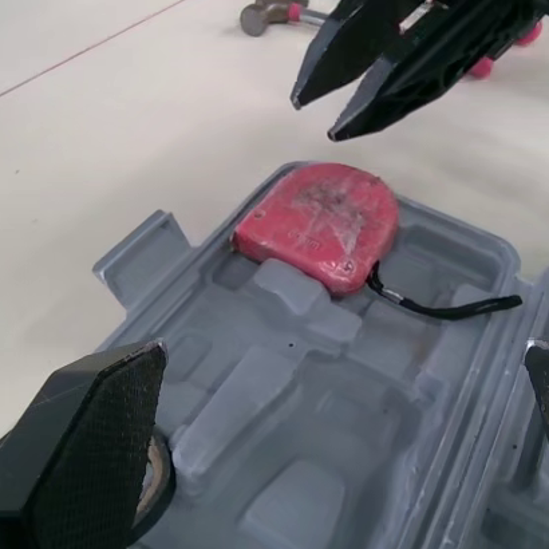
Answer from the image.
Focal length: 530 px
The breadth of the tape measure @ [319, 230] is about 6.0 centimeters.
